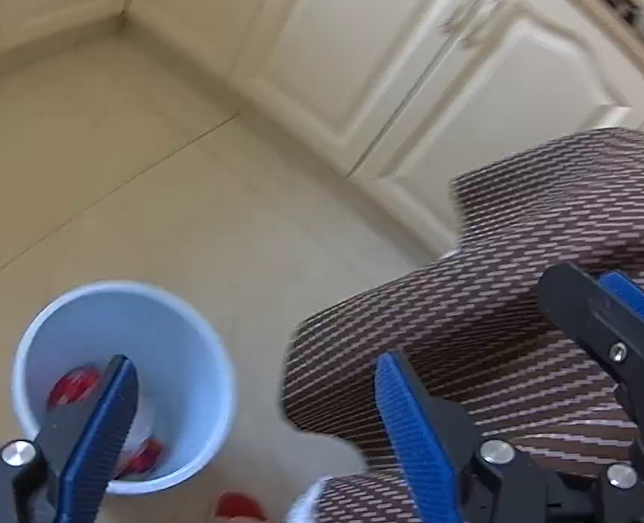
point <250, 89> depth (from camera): 1117 mm
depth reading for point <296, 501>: 725 mm
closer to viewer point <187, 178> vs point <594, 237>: point <594, 237>
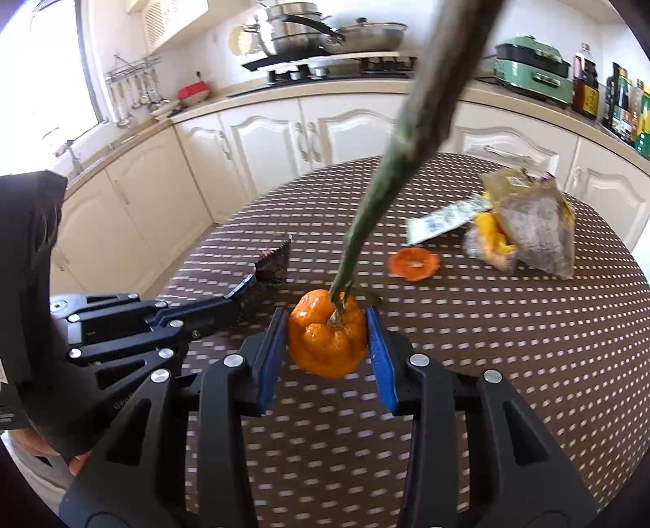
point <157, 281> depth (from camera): 1174 mm
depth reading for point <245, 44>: 1061 mm
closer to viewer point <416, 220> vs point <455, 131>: point <416, 220>
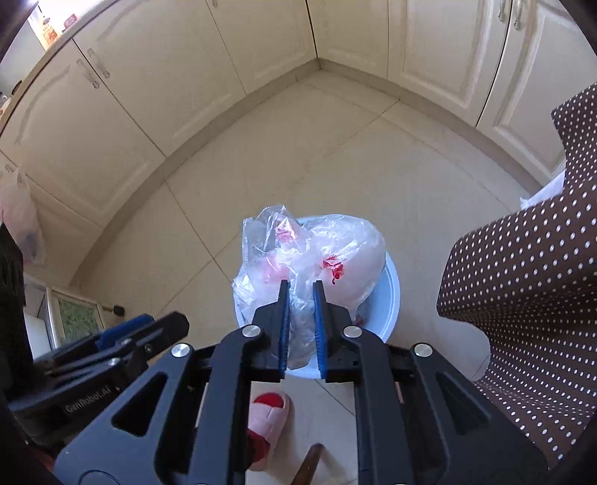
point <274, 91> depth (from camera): 952 mm
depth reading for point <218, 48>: 618 mm
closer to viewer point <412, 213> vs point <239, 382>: point <239, 382>
